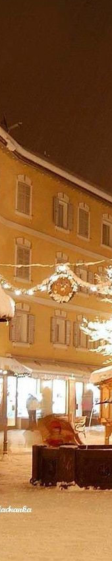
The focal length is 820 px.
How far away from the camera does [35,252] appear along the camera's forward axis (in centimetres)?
3826

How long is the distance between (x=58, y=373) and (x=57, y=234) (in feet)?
21.9

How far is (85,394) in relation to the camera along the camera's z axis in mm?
42581

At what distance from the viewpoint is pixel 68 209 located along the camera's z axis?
134 ft

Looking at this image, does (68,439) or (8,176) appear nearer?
(68,439)

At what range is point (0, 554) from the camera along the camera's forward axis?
9.18m

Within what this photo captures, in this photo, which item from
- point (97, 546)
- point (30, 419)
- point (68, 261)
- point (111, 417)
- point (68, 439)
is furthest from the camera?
point (68, 261)

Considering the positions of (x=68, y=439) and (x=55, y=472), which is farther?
(x=68, y=439)

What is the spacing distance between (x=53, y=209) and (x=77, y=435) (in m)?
20.3

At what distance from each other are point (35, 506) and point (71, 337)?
2842 centimetres

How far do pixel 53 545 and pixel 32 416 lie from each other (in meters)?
22.9

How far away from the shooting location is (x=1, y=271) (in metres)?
35.1

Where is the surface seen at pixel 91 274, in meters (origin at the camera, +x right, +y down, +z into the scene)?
(1.82, -0.31, 42.50)

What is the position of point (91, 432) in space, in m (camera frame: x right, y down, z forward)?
(1.52, 6.41, 34.77)

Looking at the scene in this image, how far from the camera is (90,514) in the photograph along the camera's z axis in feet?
40.6

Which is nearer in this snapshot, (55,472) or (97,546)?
(97,546)

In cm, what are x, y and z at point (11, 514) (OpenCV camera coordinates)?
(-67, 353, 1242)

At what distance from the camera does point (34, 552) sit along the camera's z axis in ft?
30.7

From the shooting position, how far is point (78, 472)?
15.4 meters

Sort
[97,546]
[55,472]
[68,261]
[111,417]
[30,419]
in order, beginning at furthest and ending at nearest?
[68,261] → [30,419] → [111,417] → [55,472] → [97,546]

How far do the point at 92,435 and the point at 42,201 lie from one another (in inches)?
471

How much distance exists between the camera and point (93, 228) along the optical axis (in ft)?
141

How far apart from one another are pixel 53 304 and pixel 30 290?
2133 centimetres
